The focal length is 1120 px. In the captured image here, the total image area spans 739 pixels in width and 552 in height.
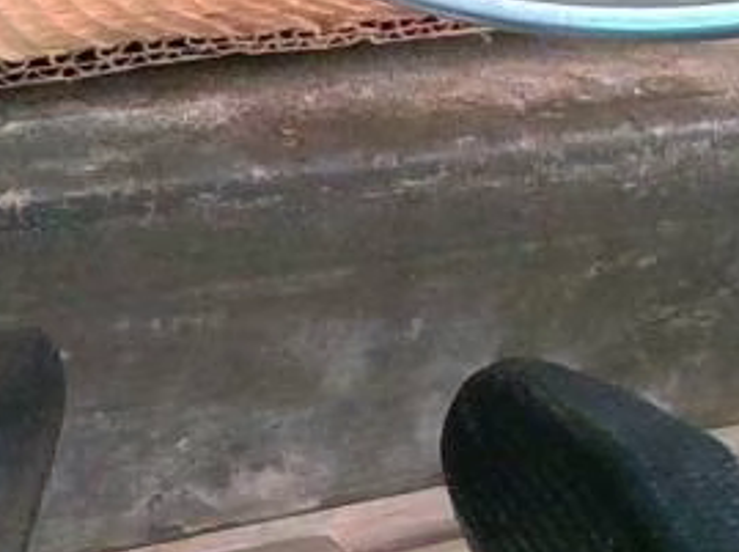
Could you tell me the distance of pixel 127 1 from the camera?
0.708 ft

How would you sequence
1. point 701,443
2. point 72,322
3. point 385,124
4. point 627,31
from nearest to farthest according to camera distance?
point 701,443 → point 627,31 → point 72,322 → point 385,124

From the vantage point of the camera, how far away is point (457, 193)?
0.633ft

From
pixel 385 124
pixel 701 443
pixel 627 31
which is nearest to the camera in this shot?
pixel 701 443

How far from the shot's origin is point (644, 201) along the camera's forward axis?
0.697 ft

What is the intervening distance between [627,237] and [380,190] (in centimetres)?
5.4

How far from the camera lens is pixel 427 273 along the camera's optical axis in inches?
7.83

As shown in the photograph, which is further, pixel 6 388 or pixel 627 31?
pixel 627 31

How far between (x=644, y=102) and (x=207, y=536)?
0.114 metres

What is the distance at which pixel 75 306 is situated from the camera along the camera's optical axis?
0.562ft

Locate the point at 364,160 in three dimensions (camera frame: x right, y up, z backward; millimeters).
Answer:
(-2, 19, -184)

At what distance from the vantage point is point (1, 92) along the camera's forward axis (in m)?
0.182

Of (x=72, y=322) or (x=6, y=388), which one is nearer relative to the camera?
(x=6, y=388)

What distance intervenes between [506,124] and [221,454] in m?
0.077

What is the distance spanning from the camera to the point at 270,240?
0.181 m

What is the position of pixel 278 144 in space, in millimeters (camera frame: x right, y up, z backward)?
(-15, 21, -182)

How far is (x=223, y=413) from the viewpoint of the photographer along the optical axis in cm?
19.6

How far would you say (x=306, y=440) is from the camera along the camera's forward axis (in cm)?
20.8

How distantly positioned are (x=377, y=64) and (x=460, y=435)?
0.124 m

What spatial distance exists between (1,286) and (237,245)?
3.8cm

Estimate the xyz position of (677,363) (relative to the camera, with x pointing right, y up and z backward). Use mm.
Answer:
(61, -18, -240)

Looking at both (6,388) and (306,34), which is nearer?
(6,388)

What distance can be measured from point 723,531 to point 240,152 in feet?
0.395
